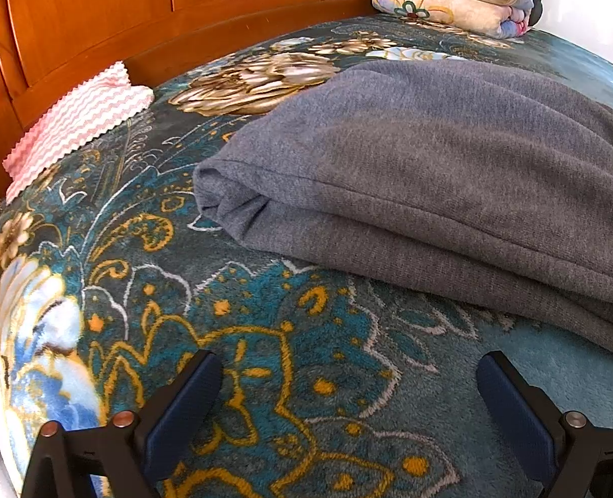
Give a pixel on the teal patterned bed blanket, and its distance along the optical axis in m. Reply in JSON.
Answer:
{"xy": [266, 362], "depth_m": 0.109}

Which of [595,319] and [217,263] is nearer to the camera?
[595,319]

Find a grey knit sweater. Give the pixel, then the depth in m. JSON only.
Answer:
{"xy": [468, 190], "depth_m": 0.102}

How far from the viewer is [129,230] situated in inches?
6.74

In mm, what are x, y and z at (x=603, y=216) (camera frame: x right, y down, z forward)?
(108, -14, 74)

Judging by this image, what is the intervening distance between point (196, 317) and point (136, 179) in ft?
0.476

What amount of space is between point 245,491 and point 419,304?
0.316 feet

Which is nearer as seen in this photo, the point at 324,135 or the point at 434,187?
the point at 434,187

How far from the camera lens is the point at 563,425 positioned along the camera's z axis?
50 mm

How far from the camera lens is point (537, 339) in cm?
9.7

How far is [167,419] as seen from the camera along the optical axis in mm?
70

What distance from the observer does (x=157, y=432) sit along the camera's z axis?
0.064 m

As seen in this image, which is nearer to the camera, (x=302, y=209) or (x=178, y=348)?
(x=178, y=348)

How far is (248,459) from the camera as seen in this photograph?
84mm

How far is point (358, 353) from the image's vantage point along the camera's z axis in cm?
10.7

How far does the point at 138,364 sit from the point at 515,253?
0.155 metres

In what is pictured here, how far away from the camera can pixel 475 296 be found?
105mm

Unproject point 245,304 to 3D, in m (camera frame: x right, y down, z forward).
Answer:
(-0.026, 0.023, 0.128)

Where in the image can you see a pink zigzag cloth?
(74,125)

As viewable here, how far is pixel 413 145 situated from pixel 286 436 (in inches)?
4.72
